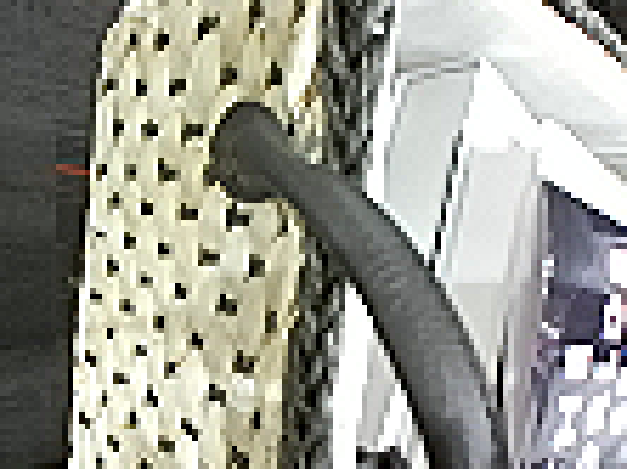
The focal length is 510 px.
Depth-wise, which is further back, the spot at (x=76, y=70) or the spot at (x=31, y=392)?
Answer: the spot at (x=76, y=70)
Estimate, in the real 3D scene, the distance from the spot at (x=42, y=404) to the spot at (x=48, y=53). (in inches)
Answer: about 19.2 inches
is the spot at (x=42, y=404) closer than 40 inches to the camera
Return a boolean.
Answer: true
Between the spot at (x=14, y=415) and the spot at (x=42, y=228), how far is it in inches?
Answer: about 9.6 inches
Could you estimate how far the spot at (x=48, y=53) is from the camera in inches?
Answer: about 29.1 inches
